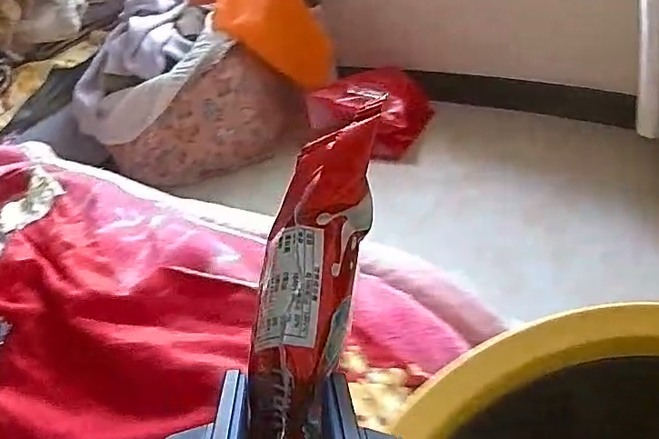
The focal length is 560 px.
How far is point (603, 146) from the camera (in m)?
1.209
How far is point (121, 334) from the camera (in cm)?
33.0
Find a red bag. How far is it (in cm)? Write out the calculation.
Location: (407, 116)
Opposite edges: (327, 85), (422, 129)
Size in pixels = √((422 − 327)² + (129 − 85)²) = 105 px
Physical size ≈ 29.5 cm
Distance from the camera = focal length × physical size ÷ size in pixels = 560 × 29.5 ÷ 105 = 157.3 cm
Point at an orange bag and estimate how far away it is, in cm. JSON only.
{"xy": [261, 10], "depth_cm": 139.9}
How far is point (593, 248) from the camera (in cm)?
98.0
